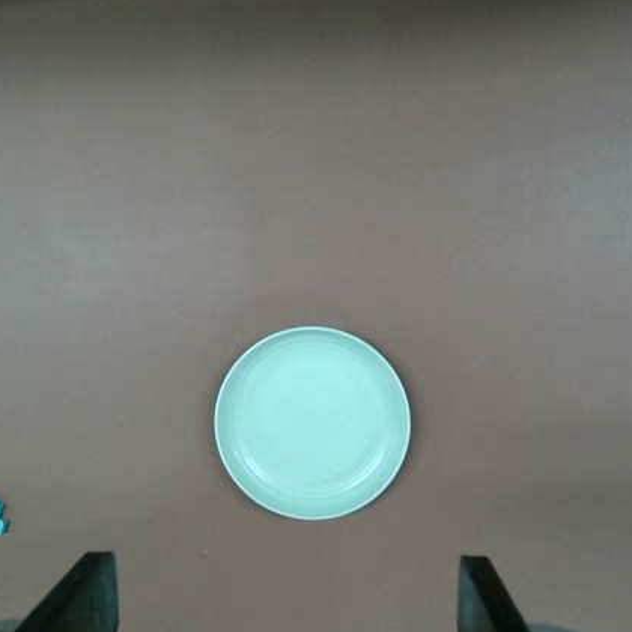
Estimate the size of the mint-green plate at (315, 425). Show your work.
Actual size ≈ 20.0 cm
Edges: (214, 423), (411, 423)
Size in pixels = 411 − 214 = 197 px
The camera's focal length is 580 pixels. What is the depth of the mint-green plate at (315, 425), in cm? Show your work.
Distance from the camera = focal length × actual size ÷ size in pixels = 580 × 20.0 ÷ 197 = 58.9 cm
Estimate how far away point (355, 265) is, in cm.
59.9
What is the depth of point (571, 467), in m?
0.611
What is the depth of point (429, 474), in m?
0.616
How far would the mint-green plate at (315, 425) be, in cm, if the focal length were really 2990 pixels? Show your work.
Distance from the camera = focal length × actual size ÷ size in pixels = 2990 × 20.0 ÷ 197 = 303.6 cm
